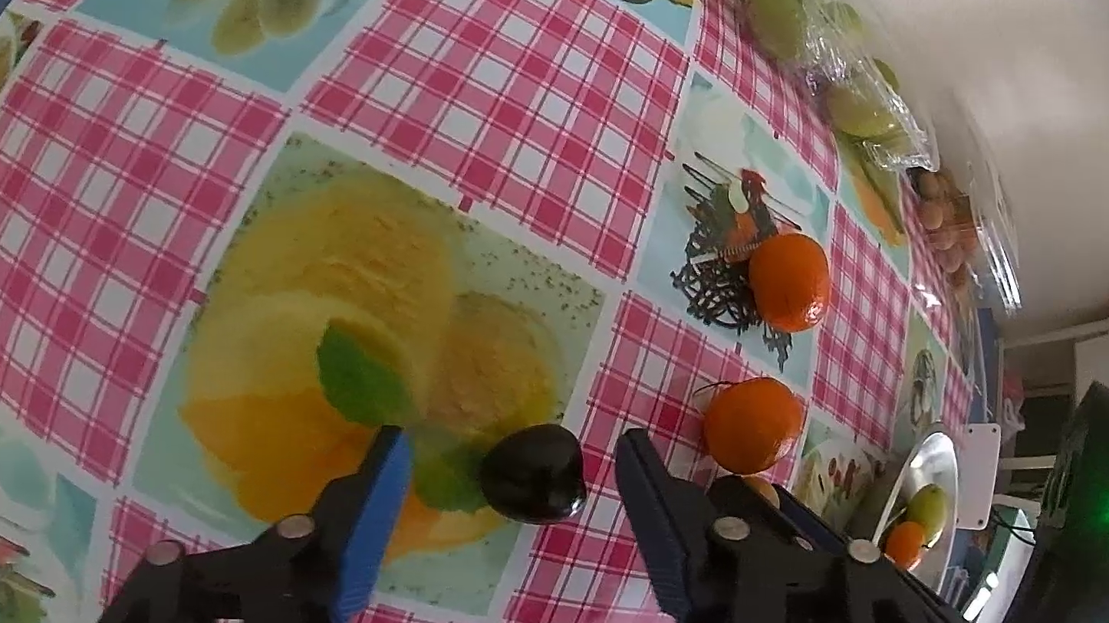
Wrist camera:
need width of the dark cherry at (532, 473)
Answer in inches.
1.1 in

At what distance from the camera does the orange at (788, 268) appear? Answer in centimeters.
15.6 cm

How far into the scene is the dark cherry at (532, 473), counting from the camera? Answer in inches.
4.7 in

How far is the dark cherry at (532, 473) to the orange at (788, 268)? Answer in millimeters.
122 mm

